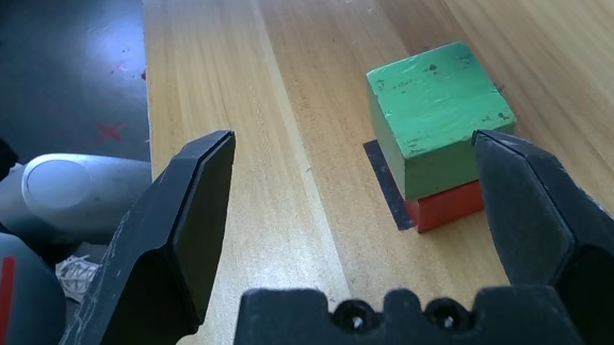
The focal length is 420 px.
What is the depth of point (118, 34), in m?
1.689
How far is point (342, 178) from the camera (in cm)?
23.0
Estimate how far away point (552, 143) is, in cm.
21.8
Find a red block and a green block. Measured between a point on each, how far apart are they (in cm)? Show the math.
Red block: at (430, 212), depth ~ 18.6 cm
Green block: at (430, 98), depth ~ 15.3 cm
Offset in the image plane ~ 4.9 cm
Depth offset = 18.6 - 15.3 = 3.3 cm
Total distance = sqrt(offset in the image plane**2 + depth offset**2) = sqrt(4.9**2 + 3.3**2) = 5.9 cm
